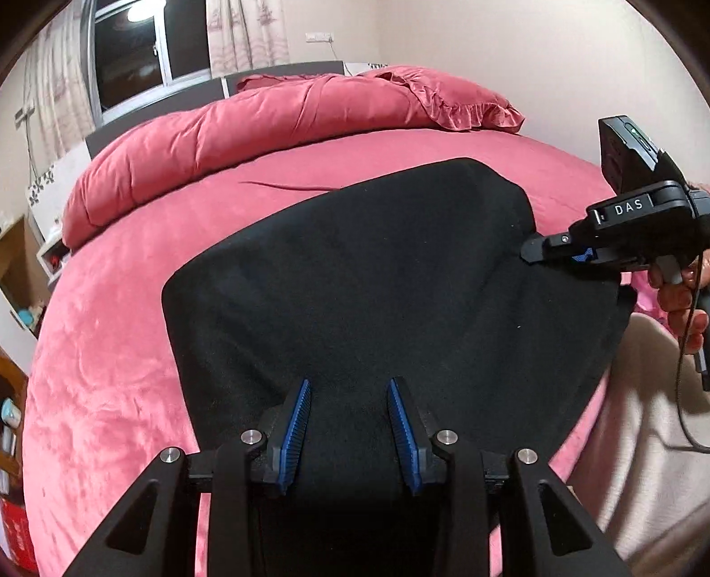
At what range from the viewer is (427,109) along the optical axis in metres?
0.744

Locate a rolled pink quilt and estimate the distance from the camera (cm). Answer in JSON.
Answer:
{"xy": [247, 123], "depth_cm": 55.7}

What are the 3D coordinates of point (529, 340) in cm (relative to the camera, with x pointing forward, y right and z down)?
(14.5, 10.9, 3.0)

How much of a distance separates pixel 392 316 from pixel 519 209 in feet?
0.540

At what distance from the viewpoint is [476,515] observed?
0.131 ft

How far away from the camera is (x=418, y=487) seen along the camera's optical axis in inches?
2.24

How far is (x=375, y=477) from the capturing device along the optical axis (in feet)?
0.295

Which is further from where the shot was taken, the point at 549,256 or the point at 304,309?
the point at 549,256

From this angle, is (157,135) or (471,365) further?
(157,135)

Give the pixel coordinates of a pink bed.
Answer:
(108, 357)

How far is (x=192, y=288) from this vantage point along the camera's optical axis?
0.519ft

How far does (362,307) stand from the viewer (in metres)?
0.149

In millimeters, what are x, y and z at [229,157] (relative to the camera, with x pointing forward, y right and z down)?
(579, -306, -331)

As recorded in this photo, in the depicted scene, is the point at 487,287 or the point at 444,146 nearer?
the point at 487,287

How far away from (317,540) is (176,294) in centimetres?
16.8

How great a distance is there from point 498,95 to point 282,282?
1192 mm

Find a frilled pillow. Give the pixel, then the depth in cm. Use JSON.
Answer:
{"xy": [444, 96], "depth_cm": 71.8}

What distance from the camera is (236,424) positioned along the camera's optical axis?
108 millimetres

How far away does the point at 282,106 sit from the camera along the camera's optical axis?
589 mm
